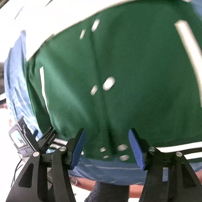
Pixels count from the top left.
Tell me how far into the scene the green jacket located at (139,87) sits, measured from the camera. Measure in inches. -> Around 4.3 inches
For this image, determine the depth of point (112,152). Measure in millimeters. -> Around 154 millimeters
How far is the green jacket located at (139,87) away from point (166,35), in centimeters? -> Around 7.7 centimeters
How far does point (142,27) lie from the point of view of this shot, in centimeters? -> Around 8.2 centimeters
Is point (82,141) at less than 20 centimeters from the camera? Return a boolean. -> True
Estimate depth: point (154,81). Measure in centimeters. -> Around 10.0 centimeters
